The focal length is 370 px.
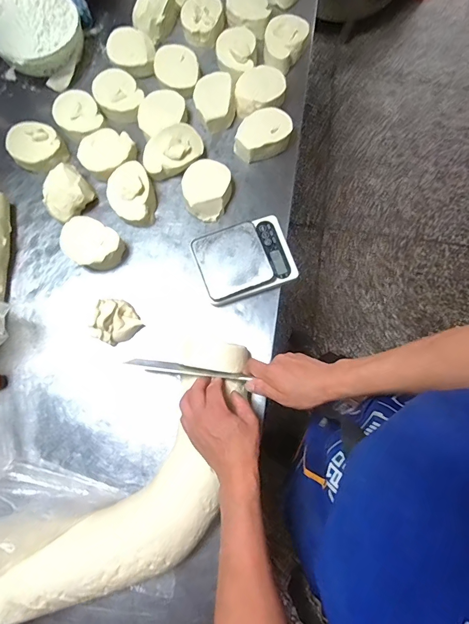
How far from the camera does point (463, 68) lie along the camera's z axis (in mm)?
1950

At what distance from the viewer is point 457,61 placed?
76.88 inches

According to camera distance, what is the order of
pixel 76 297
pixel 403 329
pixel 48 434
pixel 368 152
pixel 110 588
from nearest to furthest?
pixel 110 588
pixel 48 434
pixel 76 297
pixel 403 329
pixel 368 152

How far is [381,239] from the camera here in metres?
1.633

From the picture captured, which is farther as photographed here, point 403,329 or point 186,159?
point 403,329

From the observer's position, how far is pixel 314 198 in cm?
171.2

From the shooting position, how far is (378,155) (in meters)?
1.781

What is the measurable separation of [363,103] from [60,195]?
5.743 feet

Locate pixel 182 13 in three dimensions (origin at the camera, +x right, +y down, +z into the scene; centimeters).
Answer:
(-11.6, -67.1, 82.4)

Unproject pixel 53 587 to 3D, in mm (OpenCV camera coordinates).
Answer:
(-252, 386, 514)

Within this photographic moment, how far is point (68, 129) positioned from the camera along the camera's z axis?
765 mm

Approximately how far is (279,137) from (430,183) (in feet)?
4.381

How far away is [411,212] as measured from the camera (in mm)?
1679

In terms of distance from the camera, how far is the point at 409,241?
1.636m

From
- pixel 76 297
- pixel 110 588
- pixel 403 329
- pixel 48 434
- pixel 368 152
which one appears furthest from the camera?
pixel 368 152

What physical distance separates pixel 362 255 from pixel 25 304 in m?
1.343

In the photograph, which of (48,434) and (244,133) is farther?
(244,133)

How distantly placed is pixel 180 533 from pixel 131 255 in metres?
0.493

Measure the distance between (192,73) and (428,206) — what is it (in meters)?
1.344

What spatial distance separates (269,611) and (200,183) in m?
0.648

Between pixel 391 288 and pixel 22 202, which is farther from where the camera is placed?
pixel 391 288

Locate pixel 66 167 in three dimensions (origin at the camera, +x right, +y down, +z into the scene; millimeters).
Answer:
(-325, -280, 714)

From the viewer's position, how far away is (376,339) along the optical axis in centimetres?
152.0
